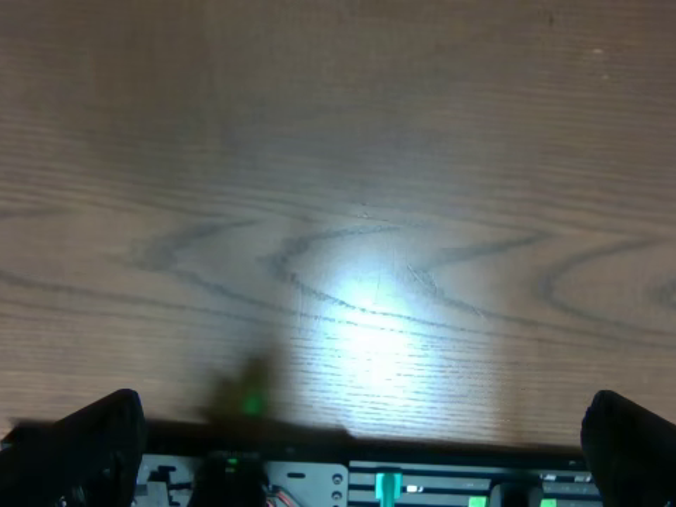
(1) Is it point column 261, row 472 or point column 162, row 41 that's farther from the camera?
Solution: point column 261, row 472
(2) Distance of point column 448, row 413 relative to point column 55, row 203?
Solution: 14.0 inches
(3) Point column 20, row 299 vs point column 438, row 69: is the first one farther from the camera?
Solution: yes
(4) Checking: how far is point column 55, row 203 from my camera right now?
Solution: 13.6 inches
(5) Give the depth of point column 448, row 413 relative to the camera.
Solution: 15.6 inches
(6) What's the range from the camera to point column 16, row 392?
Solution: 15.9 inches
